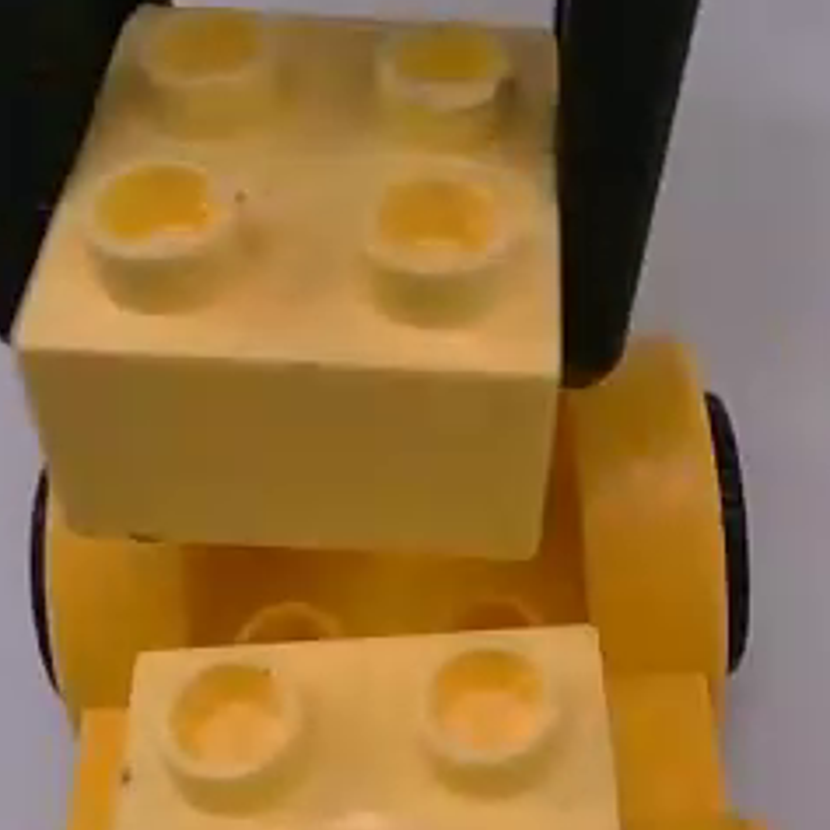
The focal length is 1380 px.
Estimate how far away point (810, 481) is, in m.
0.148
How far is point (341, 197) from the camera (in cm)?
8.8
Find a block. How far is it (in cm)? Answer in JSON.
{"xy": [288, 327], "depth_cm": 8.0}
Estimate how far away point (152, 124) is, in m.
0.091
